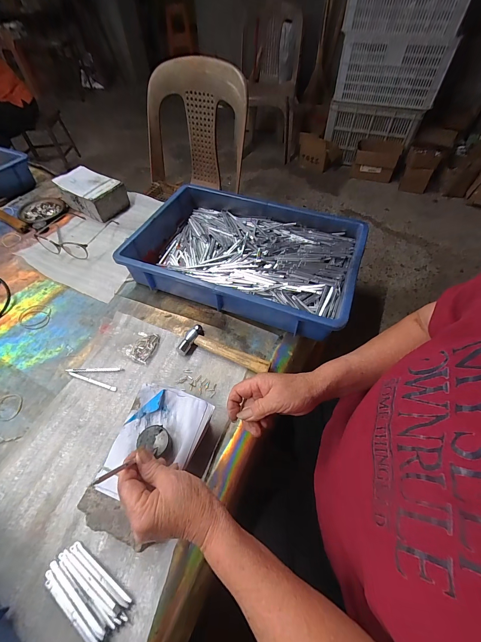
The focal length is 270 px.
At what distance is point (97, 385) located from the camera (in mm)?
432

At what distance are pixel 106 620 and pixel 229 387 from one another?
27.7cm

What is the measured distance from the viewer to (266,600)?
22.6 centimetres

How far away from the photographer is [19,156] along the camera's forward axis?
72.9 centimetres

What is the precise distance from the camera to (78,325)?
50.4 centimetres

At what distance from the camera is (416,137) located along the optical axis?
138.6cm

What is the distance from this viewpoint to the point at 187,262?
0.582 m

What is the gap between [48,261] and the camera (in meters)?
0.586

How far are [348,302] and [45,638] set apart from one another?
522mm

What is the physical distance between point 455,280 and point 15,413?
1.509 m

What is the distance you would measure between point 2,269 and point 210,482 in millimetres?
614

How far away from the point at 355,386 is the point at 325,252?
0.952 feet

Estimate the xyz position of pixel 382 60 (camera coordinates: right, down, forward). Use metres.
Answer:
(0.627, -1.150, 1.206)

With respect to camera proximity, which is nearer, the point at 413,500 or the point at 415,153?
the point at 413,500

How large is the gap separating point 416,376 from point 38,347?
557mm

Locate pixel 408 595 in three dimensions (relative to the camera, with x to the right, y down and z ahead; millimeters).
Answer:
(115, 187, 186)

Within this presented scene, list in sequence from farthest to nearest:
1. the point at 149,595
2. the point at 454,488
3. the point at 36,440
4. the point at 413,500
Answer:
the point at 36,440, the point at 149,595, the point at 413,500, the point at 454,488

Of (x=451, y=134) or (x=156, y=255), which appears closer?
(x=156, y=255)

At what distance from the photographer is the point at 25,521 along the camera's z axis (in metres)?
0.322

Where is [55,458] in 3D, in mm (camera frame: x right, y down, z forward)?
(-249, 184, 367)

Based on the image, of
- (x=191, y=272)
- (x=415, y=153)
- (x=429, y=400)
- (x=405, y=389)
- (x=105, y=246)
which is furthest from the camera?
(x=415, y=153)

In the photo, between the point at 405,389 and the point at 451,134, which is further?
the point at 451,134

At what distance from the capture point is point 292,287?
0.503 meters
